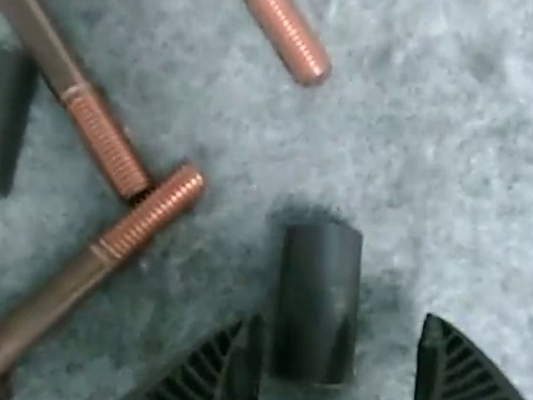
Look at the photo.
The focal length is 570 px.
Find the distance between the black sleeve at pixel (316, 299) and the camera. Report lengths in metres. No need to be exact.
about 0.12 m

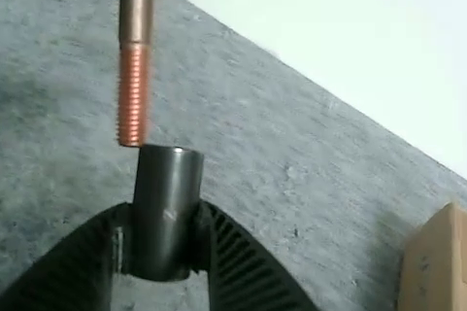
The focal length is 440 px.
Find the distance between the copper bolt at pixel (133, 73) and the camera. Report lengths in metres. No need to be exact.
about 0.13 m

